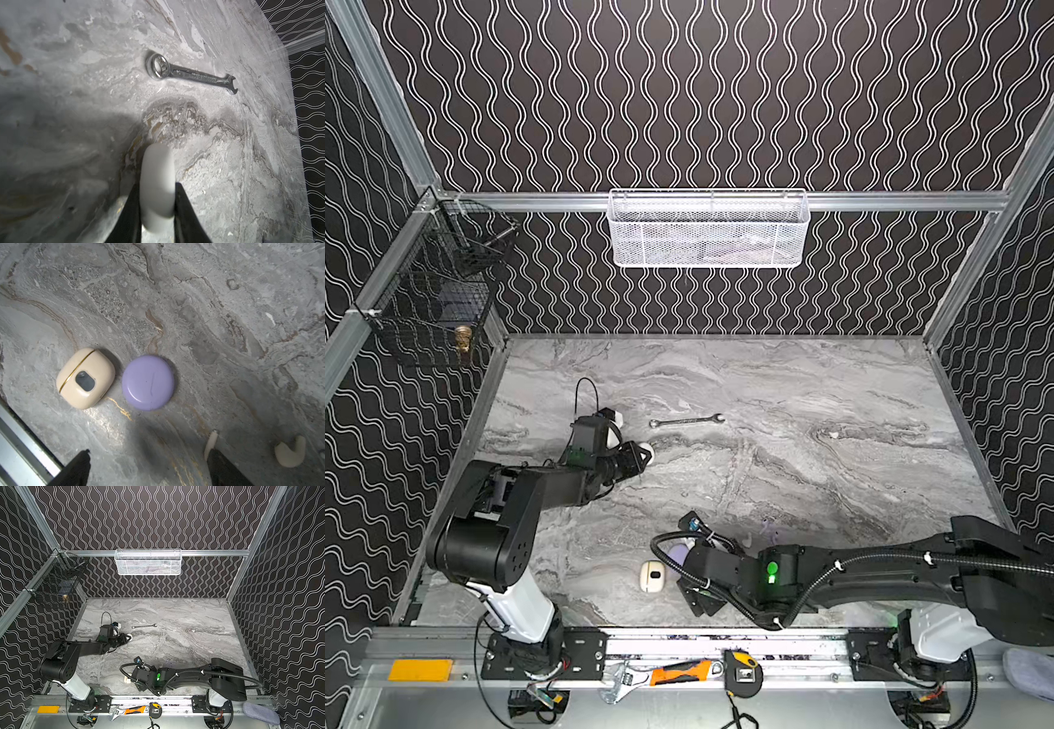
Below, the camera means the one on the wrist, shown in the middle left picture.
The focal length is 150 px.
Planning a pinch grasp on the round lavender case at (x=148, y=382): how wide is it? 4.7 cm
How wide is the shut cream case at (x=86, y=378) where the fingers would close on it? 4.5 cm
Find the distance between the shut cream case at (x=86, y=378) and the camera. 13.7 cm
